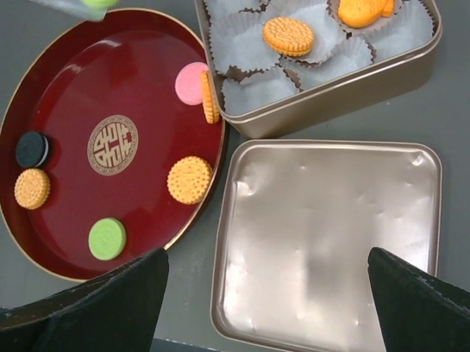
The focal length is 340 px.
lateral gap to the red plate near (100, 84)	Left 21 cm
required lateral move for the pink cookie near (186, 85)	Left
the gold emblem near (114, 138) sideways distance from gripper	Left 18 cm
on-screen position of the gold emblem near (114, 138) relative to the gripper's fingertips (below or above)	Above
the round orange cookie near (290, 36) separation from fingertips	25 cm
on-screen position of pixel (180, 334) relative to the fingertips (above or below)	Below
